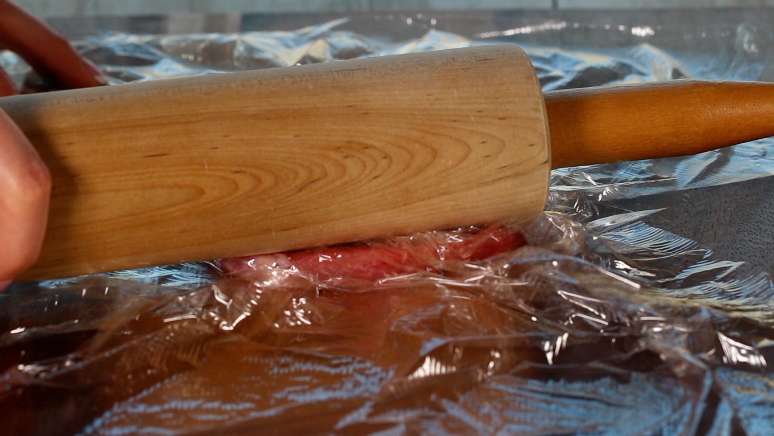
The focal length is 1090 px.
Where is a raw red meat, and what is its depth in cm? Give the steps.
Position in the image: (383, 254)
Opposite edges: (223, 271), (522, 240)
Span in the image = sqrt((522 - 223)**2 + (271 - 240)**2) = 301 px
Physical span ~ 11.4 cm
Distance = focal length * physical span / span in the image = 1090 * 11.4 / 301 = 41.3 cm
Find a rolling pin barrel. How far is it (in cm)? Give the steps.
Position in the image: (286, 158)
Opposite edges: (54, 185), (546, 126)
Span in the image = sqrt((546 - 54)**2 + (185 - 126)**2) = 496 px
Physical span ~ 17.7 cm
Distance = focal length * physical span / span in the image = 1090 * 17.7 / 496 = 38.9 cm
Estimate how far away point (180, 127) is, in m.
0.380
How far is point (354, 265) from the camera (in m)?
0.408
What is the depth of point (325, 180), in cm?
38.8
